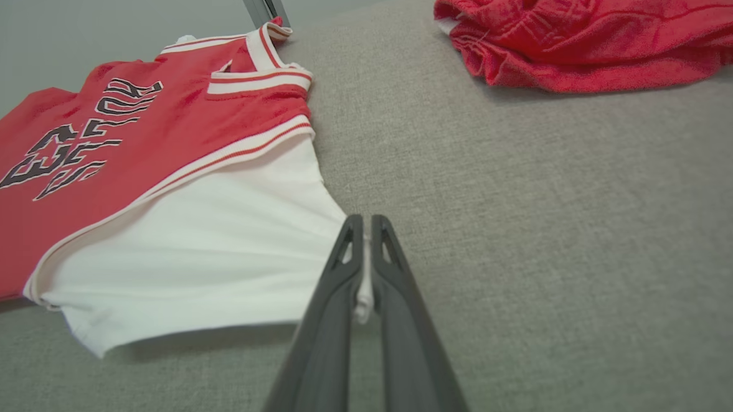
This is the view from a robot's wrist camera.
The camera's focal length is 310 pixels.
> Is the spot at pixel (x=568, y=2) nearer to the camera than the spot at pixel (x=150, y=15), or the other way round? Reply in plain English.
Between the spot at pixel (x=568, y=2) and the spot at pixel (x=150, y=15), the nearer to the camera turns out to be the spot at pixel (x=568, y=2).
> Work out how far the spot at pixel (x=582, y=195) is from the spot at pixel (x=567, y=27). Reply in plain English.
Measured point to point, the spot at pixel (x=582, y=195) and the spot at pixel (x=567, y=27) are 0.088 m apart.
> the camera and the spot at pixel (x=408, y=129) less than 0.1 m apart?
Nope.
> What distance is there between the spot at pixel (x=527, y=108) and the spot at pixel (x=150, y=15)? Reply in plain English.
As the crow flies, the spot at pixel (x=527, y=108) to the spot at pixel (x=150, y=15) is 0.760 m.
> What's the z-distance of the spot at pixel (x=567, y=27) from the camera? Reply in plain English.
The spot at pixel (x=567, y=27) has a depth from the camera of 0.148 m.
